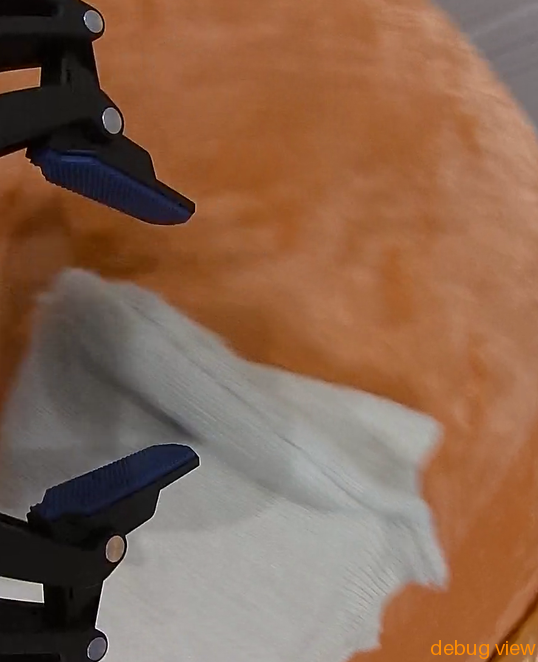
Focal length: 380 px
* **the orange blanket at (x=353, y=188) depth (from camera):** 0.188m.
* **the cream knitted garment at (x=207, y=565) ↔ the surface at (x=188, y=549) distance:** 0.015m.
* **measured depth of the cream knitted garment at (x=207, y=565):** 0.155m.
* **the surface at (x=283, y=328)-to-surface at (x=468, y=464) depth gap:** 0.082m.
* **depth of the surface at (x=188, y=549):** 0.151m.
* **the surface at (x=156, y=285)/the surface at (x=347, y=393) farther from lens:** The surface at (x=347, y=393).
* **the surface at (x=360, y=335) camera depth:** 0.200m.
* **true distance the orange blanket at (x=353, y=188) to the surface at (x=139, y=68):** 0.125m.
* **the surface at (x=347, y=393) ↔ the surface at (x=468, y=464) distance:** 0.165m.
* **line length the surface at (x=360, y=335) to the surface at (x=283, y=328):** 0.047m.
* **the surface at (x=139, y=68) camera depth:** 0.131m.
